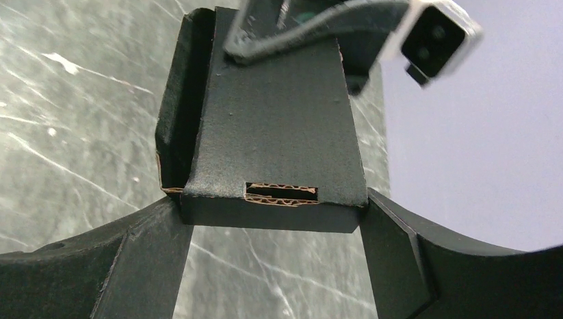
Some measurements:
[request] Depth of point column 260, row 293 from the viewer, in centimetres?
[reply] 40.1 centimetres
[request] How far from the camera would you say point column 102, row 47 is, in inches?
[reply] 14.5 inches
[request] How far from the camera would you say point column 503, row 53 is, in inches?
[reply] 20.2 inches
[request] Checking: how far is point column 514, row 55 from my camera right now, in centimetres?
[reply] 49.8 centimetres
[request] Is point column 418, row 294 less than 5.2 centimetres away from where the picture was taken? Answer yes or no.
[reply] no
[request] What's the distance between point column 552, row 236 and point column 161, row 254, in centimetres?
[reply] 51.3 centimetres
